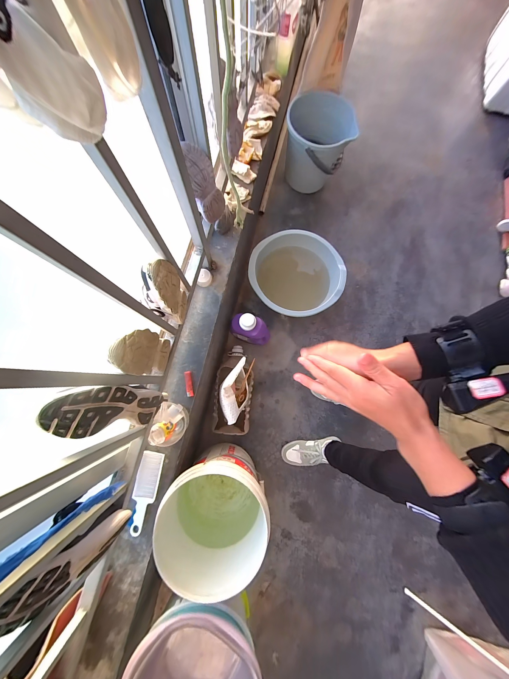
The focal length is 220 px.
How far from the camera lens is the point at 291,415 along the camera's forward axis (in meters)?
0.980

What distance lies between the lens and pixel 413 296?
108.5 cm

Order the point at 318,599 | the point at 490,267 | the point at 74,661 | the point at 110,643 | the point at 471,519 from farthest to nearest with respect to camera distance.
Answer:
the point at 490,267 > the point at 318,599 > the point at 110,643 > the point at 74,661 > the point at 471,519

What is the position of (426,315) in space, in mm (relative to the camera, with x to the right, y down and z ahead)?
(811, -112, 1049)

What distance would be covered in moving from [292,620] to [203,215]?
144.5cm

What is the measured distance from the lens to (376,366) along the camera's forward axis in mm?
260

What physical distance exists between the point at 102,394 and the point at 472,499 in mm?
501

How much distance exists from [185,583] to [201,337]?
25.84 inches

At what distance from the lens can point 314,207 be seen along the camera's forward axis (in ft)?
3.805

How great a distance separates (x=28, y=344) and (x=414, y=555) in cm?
143.7

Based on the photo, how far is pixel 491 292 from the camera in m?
1.064

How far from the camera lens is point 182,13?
32.7cm

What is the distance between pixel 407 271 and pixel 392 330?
0.334 m

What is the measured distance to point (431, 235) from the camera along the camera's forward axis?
1.159 meters

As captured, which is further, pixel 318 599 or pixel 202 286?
pixel 318 599

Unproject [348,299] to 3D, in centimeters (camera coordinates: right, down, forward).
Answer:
(45.8, -19.5, 108.7)

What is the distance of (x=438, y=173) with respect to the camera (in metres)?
1.232

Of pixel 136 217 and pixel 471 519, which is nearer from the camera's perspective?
pixel 471 519

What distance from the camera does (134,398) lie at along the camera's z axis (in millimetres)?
440

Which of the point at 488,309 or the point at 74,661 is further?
the point at 74,661

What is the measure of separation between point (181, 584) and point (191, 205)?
92.6 centimetres

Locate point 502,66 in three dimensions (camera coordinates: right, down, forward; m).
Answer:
(1.364, -1.501, 1.223)

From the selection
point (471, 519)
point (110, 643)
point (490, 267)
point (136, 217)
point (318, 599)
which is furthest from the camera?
point (490, 267)
